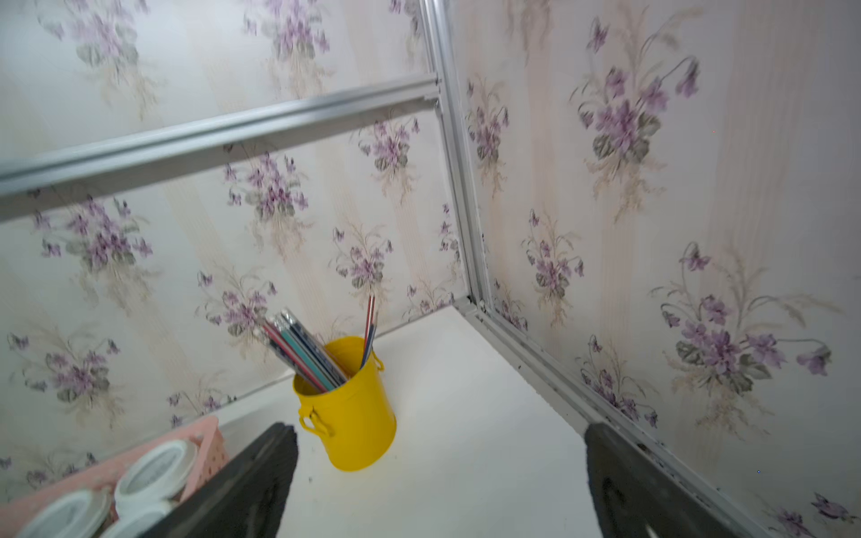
The distance from the camera to the small round white-lidded yogurt cup seen at (154, 479) is 313 millimeters.
Aligning the TCP with the small round white-lidded yogurt cup seen at (154, 479) requires a shift to the left.
In the gripper frame, the small round white-lidded yogurt cup seen at (154, 479)'s up/down displacement from the approach line is 235 millimeters down.
